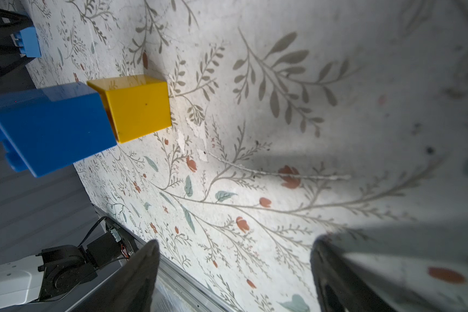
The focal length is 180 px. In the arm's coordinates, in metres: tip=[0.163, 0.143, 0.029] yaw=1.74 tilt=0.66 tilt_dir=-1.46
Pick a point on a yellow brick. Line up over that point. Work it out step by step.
Yellow brick: at (135, 96)
Spot straight below the gripper: (263, 219)
Offset right in the image ≈ -0.082 m
Offset up in the image ≈ 0.064 m
Image right, in the arm's axes = (cos(yaw), sin(yaw)) = (cos(1.74), sin(1.74)) = (-0.168, 0.986)
Image up, in the arm's axes = (-sin(yaw), cos(yaw)) = (-0.986, -0.168)
Move = offset right × image right + offset up × image up = -0.082 × (-0.168, 0.986) + 0.064 × (-0.986, -0.168) = (-0.049, -0.092) m
Target = tip + move = (0.163, 0.143) + (-0.049, -0.092) = (0.114, 0.051) m
Length of the move = √((-0.049)² + (-0.092)²) = 0.104 m
Lined up before moving (within 0.02 m)? 0.104 ≥ 0.02, so no
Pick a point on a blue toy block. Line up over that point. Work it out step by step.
Blue toy block: at (50, 124)
Spot straight below the gripper: (263, 219)
Offset right in the image ≈ -0.084 m
Offset up in the image ≈ 0.057 m
Image right, in the arm's axes = (cos(yaw), sin(yaw)) = (cos(1.74), sin(1.74)) = (-0.168, 0.986)
Image up, in the arm's axes = (-sin(yaw), cos(yaw)) = (-0.986, -0.168)
Move = offset right × image right + offset up × image up = -0.084 × (-0.168, 0.986) + 0.057 × (-0.986, -0.168) = (-0.042, -0.092) m
Target = tip + move = (0.163, 0.143) + (-0.042, -0.092) = (0.121, 0.051) m
Length of the move = √((-0.042)² + (-0.092)²) = 0.101 m
Lined up before moving (within 0.02 m)? 0.101 ≥ 0.02, so no
